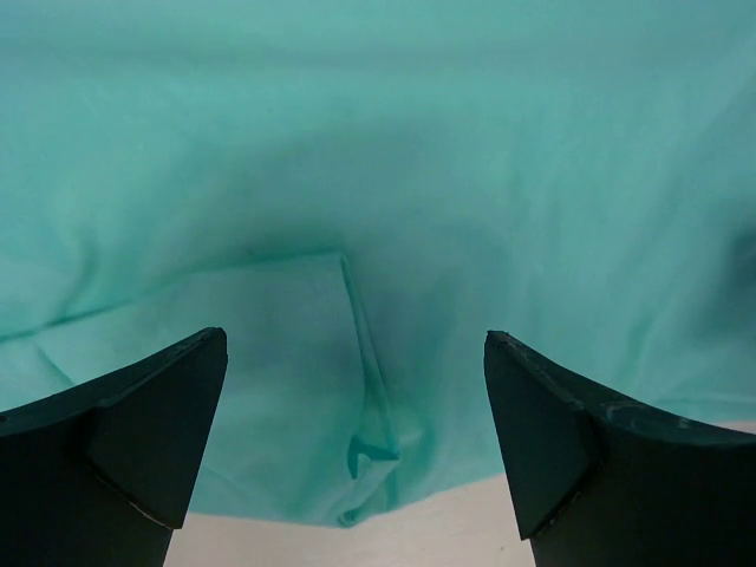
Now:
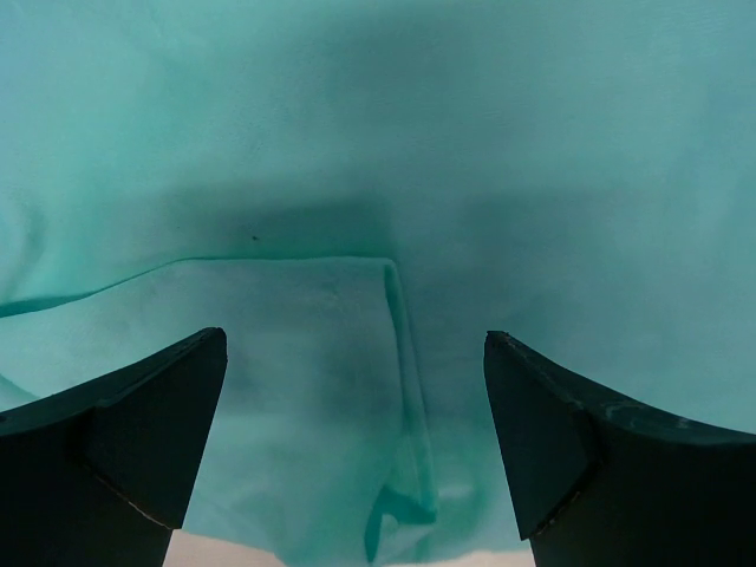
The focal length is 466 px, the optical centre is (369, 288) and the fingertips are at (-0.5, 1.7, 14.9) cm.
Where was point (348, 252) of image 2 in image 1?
[314, 251]
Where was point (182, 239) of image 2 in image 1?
[198, 256]
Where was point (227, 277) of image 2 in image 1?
[231, 281]
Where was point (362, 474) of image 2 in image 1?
[337, 429]
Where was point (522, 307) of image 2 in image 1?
[435, 286]
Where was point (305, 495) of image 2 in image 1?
[294, 457]
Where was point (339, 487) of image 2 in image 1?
[321, 444]
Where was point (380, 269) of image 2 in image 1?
[338, 262]
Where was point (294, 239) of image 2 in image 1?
[277, 248]
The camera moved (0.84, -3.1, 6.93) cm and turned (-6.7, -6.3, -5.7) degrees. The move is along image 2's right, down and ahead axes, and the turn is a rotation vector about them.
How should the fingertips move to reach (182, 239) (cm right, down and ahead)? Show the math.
In image 1: (198, 256)
Lens distortion: small
Corrected for the turn = (198, 256) rotated by (6.7, 6.3, 5.7) degrees = (258, 188)
Parallax in x = 258 - 182 = 76 px
Pixels from centre = 258 - 369 = -111 px
Depth = (focal length * move right - pixels from centre * move ahead) / parallax = (466 * 0.84 - (-111) * 6.93) / 76 = (391.44 - (-769.23)) / 76 = 1160.67 / 76 = 15.3 cm
Right of the camera = (x - centre x) * depth / focal length = (182 - 369) * 15.3 / 466 = -6.1 cm
Down from the camera = (y - centre y) * depth / focal length = (239 - 288) * 15.3 / 466 = -1.6 cm
From the fingertips = (right, down, depth) - fingertips = (-6.1, -1.6, 15.3) - (-0.5, 1.7, 14.9) = (-5.6, -3.3, 0.4) cm
If I closed now, would that point be between the fingertips? no
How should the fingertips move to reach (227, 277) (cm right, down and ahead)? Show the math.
In image 1: (231, 281)
Lens distortion: small
Corrected for the turn = (231, 281) rotated by (6.7, 6.3, 5.7) degrees = (288, 216)
Parallax in x = 288 - 227 = 61 px
Pixels from centre = 288 - 369 = -81 px
Depth = (focal length * move right - pixels from centre * move ahead) / parallax = (466 * 0.84 - (-81) * 6.93) / 61 = (391.44 - (-561.33)) / 61 = 952.77 / 61 = 15.6 cm
Right of the camera = (x - centre x) * depth / focal length = (227 - 369) * 15.6 / 466 = -4.8 cm
Down from the camera = (y - centre y) * depth / focal length = (277 - 288) * 15.6 / 466 = -0.4 cm
From the fingertips = (right, down, depth) - fingertips = (-4.8, -0.4, 15.6) - (-0.5, 1.7, 14.9) = (-4.3, -2.1, 0.7) cm
If I closed now, would that point be between the fingertips? no
